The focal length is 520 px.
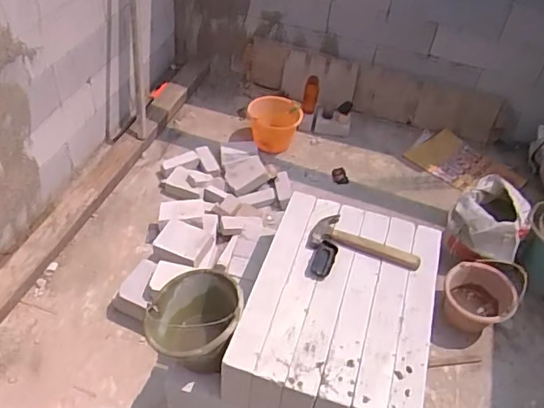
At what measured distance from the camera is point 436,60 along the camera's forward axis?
261.7 cm

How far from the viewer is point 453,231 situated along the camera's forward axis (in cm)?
213.5

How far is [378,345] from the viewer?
3.926 ft

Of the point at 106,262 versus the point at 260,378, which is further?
the point at 106,262

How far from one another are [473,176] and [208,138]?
53.77 inches

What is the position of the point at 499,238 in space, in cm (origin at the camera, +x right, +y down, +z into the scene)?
(89.9, 13.6, 204.8)

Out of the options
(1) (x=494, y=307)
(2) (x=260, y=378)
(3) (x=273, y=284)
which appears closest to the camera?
(2) (x=260, y=378)

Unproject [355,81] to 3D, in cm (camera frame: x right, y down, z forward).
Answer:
(45.7, -67.0, 282.1)

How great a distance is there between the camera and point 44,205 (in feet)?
7.711

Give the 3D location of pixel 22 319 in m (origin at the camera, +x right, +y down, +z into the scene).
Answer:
(-0.960, 0.443, 1.989)

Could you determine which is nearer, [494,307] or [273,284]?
[273,284]

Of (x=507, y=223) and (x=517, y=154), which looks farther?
(x=517, y=154)

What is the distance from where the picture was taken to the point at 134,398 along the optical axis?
1.818 meters

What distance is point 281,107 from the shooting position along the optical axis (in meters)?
2.526

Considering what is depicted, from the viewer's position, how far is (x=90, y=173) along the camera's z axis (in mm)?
2602

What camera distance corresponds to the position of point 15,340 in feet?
6.332

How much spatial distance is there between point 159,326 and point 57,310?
95.0cm

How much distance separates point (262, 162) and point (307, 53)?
684 millimetres

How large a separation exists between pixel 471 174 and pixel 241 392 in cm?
182.3

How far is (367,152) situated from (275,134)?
513 mm

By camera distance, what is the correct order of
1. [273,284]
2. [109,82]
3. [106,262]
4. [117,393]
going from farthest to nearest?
[109,82] > [106,262] > [117,393] > [273,284]

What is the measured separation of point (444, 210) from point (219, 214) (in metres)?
1.054

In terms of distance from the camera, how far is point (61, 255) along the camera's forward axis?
222.7 cm
